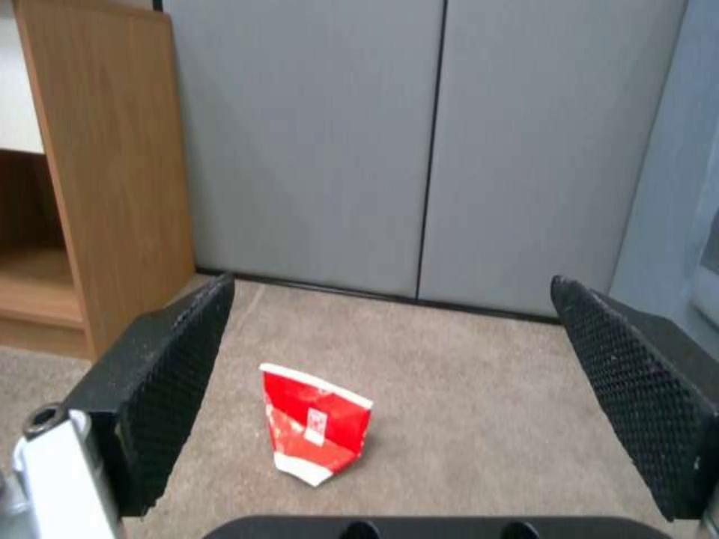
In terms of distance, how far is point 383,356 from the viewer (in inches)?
28.39

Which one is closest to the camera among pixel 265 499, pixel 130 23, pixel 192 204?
pixel 265 499

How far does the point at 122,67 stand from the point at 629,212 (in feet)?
3.196

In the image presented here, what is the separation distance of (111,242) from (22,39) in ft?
0.832

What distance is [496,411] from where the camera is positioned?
0.617m

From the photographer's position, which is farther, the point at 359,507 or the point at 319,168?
the point at 319,168

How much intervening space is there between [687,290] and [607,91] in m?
0.290

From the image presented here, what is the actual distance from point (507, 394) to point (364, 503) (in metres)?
0.321

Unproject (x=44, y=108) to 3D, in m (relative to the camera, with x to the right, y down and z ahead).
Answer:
(-0.429, -0.160, 0.496)

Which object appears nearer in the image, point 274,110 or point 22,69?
point 22,69

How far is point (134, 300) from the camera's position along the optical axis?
71.2cm

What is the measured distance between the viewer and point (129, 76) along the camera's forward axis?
642mm

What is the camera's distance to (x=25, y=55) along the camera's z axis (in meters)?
0.469

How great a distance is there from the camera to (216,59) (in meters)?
0.758

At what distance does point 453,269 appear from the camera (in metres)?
0.847

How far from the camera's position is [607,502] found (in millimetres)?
491

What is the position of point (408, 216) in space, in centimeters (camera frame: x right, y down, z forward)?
(10.7, -8.3, 82.1)
